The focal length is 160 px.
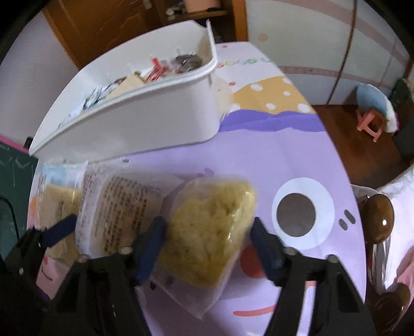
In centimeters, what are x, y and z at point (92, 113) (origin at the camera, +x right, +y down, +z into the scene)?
(-9.5, -5.4, 9.7)

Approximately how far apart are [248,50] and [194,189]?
0.325 meters

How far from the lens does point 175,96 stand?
0.326 feet

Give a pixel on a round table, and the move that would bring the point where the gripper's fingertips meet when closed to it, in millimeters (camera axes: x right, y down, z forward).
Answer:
(297, 154), offset (93, -61, 16)

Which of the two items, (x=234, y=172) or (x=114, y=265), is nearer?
(x=114, y=265)

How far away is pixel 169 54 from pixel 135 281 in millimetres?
358

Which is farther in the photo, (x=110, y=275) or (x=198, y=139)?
(x=198, y=139)

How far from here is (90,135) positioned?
0.126 m

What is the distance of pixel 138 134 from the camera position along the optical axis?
0.456ft

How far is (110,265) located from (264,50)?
3.101 feet

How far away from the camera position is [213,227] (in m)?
0.097

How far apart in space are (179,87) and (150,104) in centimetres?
2.7

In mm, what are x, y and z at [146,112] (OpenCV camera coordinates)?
(-48, -53, 112)

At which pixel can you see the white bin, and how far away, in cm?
(145, 121), 12.3 cm

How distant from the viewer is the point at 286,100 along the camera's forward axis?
0.574 ft

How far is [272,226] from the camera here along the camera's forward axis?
0.125 metres

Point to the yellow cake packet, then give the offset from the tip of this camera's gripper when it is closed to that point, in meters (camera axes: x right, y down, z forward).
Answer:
(209, 227), offset (0.000, -0.005, -0.032)

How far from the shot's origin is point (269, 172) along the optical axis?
0.144 m

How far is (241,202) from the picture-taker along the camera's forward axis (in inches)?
3.84

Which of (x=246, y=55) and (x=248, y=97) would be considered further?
(x=246, y=55)
